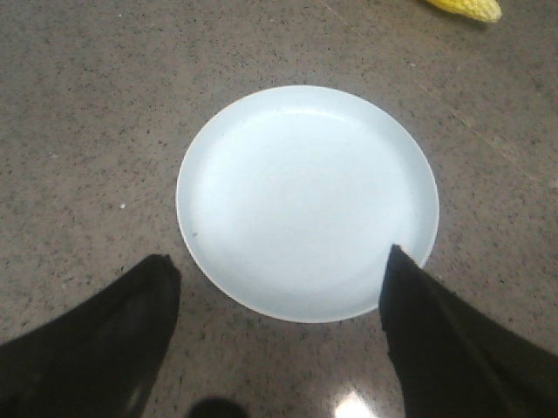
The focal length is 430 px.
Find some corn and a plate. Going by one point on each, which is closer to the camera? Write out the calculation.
Corn: pixel (486, 15), depth ≈ 37.8 cm
Plate: pixel (302, 182), depth ≈ 31.9 cm
Compare the depths: 31.9 < 37.8
Closer: plate
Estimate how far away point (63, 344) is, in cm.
7.2
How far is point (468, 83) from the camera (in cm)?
37.4
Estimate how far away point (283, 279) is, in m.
0.288
